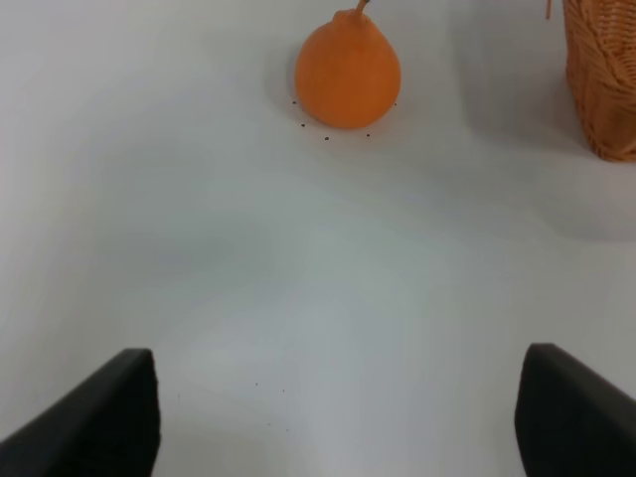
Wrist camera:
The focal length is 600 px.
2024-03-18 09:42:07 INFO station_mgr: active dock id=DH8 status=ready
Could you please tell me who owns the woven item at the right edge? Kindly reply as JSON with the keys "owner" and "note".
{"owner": null, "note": "The photo can't show who owns it."}
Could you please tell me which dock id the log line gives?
DH8
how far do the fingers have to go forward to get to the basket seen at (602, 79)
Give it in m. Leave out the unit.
0.331
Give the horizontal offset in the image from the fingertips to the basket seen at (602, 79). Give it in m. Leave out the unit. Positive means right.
0.193
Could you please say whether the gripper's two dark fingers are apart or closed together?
The two dark fingers are apart.
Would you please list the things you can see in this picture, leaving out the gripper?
Round orange object with a stem, brown woven item, pale surface
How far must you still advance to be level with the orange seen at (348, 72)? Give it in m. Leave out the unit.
0.359
